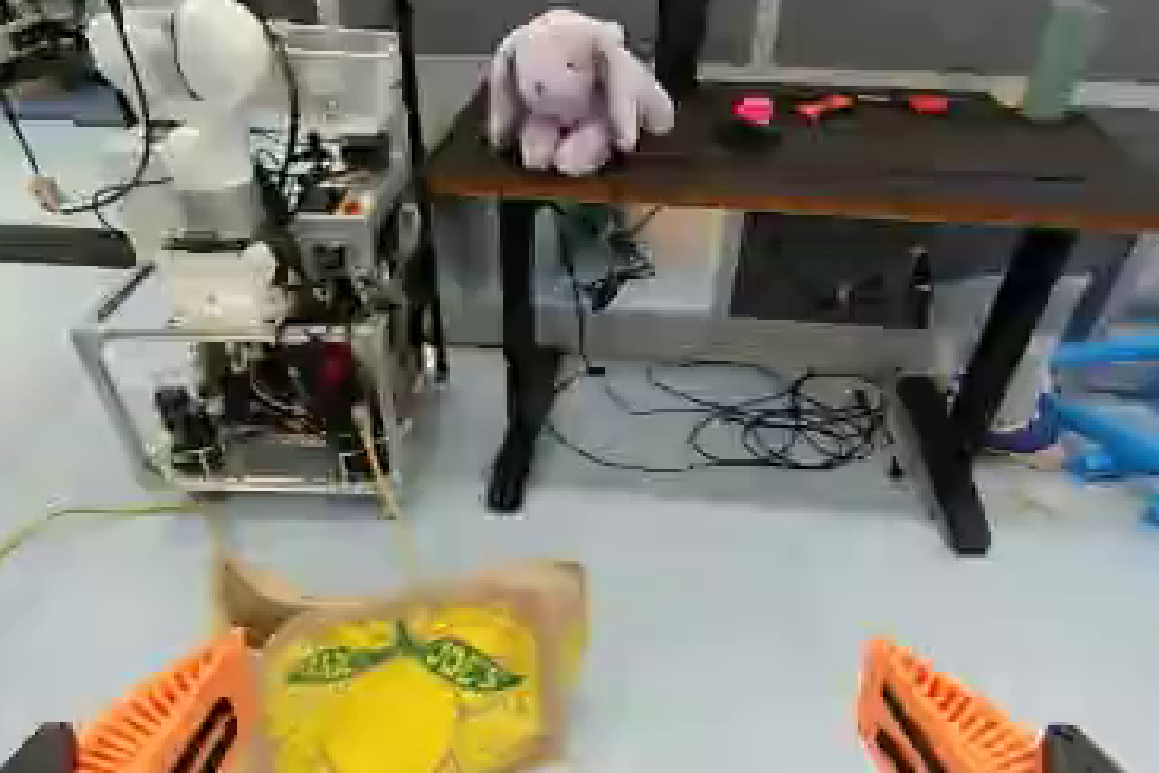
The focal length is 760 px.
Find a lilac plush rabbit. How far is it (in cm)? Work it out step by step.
Pixel: (568, 96)
Opposite edges: (488, 139), (636, 54)
Span in the image = √((636 − 488)² + (139 − 54)²) = 171 px
Actual span ≈ 23.8 cm
Depth = focal length × actual span ÷ span in the image = 760 × 23.8 ÷ 171 = 105.8 cm
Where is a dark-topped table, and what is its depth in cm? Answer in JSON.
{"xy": [910, 175], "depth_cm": 107.9}
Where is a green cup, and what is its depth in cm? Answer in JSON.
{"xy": [1065, 61], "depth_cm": 122.0}
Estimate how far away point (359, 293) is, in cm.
131.1
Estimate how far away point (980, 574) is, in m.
1.367
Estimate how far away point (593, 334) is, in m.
1.885
